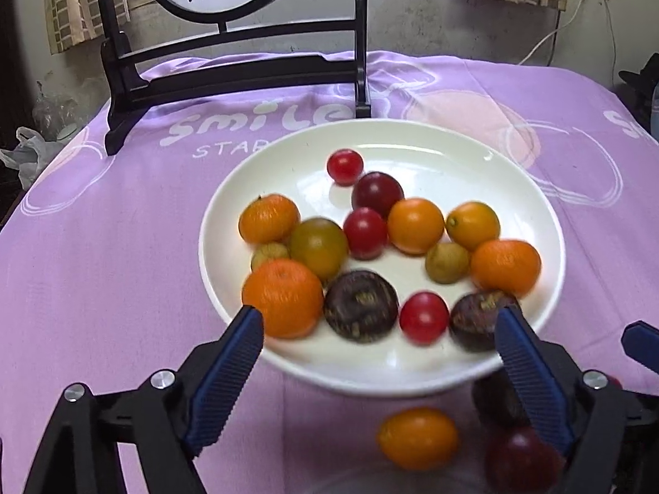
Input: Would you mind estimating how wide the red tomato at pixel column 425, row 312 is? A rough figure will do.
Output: 28 mm
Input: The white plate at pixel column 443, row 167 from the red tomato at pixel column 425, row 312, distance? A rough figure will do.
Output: Looks like 165 mm.
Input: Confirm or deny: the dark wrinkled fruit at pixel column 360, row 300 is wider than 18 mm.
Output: yes
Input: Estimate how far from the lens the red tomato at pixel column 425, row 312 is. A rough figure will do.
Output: I'd say 178 mm.
